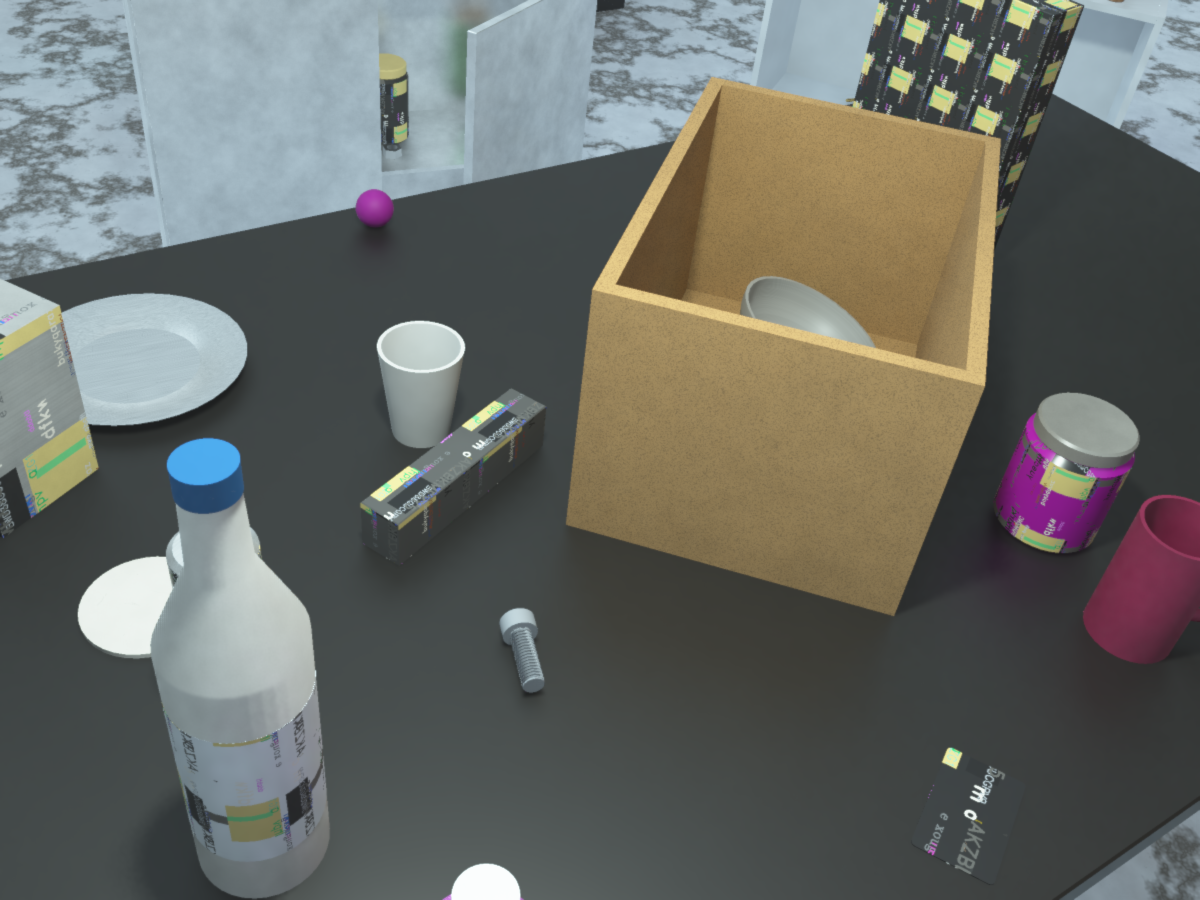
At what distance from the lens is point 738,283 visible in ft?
3.858

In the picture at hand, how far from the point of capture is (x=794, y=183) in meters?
1.094

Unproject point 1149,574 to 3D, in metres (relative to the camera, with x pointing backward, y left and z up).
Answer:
(-0.830, -0.387, -0.088)

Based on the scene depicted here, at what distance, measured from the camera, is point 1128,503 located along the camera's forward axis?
101.5cm

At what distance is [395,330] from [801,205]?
16.03 inches

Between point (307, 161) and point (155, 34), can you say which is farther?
point (307, 161)

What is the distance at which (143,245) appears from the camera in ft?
8.697

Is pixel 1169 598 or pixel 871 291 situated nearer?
pixel 1169 598

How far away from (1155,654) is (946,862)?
0.260 m

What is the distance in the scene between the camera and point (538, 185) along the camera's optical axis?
1.334m

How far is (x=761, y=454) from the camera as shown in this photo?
82.9 centimetres

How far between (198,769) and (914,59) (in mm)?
955

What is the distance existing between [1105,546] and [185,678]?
74.1cm

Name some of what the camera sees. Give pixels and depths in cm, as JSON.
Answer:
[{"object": "bottle", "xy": [239, 690], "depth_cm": 55.3}, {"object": "plate", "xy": [151, 356], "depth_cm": 102.7}]

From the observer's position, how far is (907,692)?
834mm

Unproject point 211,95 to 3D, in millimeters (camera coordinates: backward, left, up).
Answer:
(-1611, 531, 485)

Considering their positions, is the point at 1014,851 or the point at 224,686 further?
the point at 1014,851

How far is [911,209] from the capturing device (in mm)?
1077
